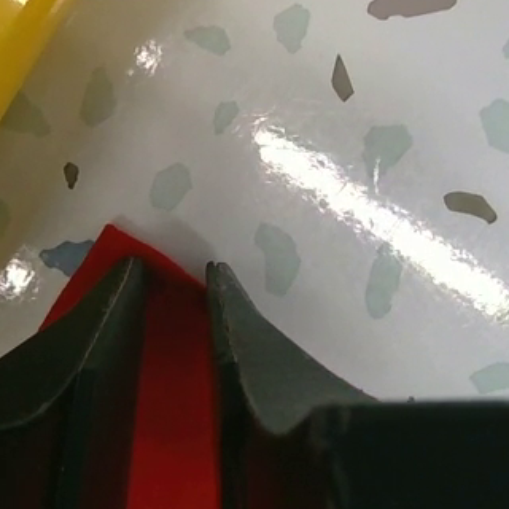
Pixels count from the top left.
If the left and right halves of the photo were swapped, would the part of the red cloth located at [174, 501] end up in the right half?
Yes.
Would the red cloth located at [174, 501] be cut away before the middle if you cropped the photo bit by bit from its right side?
No.
